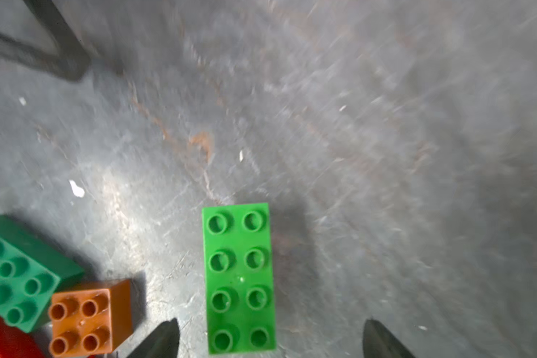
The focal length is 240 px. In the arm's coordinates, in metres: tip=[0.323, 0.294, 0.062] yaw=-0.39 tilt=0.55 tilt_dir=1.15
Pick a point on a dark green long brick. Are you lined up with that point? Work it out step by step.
Dark green long brick: pixel (3, 268)
Spot straight below the gripper: (272, 315)
Offset right in the image ≈ -0.144 m
Offset up in the image ≈ 0.016 m
Image right, in the arm's axes = (cos(yaw), sin(yaw)) = (cos(-0.39), sin(-0.39)) = (0.925, -0.380)
Image up, in the arm's axes = (-sin(yaw), cos(yaw)) = (0.380, 0.925)
Move = offset right × image right + offset up × image up = -0.144 × (0.925, -0.380) + 0.016 × (0.380, 0.925) = (-0.127, 0.070) m
Target = tip + move = (0.323, 0.294) + (-0.127, 0.070) = (0.196, 0.364) m
Distance to move = √((-0.127)² + 0.070²) = 0.145 m
Lined up (within 0.02 m)? 0.145 ≥ 0.02, so no
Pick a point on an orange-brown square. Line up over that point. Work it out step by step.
Orange-brown square: pixel (89, 318)
Spot straight below the gripper: (272, 315)
Offset right in the image ≈ -0.098 m
Offset up in the image ≈ -0.009 m
Image right, in the arm's axes = (cos(yaw), sin(yaw)) = (cos(-0.39), sin(-0.39)) = (0.925, -0.380)
Image up, in the arm's axes = (-sin(yaw), cos(yaw)) = (0.380, 0.925)
Move = offset right × image right + offset up × image up = -0.098 × (0.925, -0.380) + (-0.009) × (0.380, 0.925) = (-0.094, 0.029) m
Target = tip + move = (0.323, 0.294) + (-0.094, 0.029) = (0.229, 0.323) m
Distance to move = √((-0.094)² + 0.029²) = 0.098 m
Lined up already (within 0.02 m)? 0.098 ≥ 0.02, so no
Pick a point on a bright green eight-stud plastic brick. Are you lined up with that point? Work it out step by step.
Bright green eight-stud plastic brick: pixel (239, 278)
Spot straight below the gripper: (272, 315)
Offset right in the image ≈ -0.016 m
Offset up in the image ≈ 0.015 m
Image right, in the arm's axes = (cos(yaw), sin(yaw)) = (cos(-0.39), sin(-0.39)) = (0.925, -0.380)
Image up, in the arm's axes = (-sin(yaw), cos(yaw)) = (0.380, 0.925)
Move = offset right × image right + offset up × image up = -0.016 × (0.925, -0.380) + 0.015 × (0.380, 0.925) = (-0.009, 0.020) m
Target = tip + move = (0.323, 0.294) + (-0.009, 0.020) = (0.314, 0.314) m
Distance to move = √((-0.009)² + 0.020²) = 0.022 m
Lined up (within 0.02 m)? 0.022 ≥ 0.02, so no
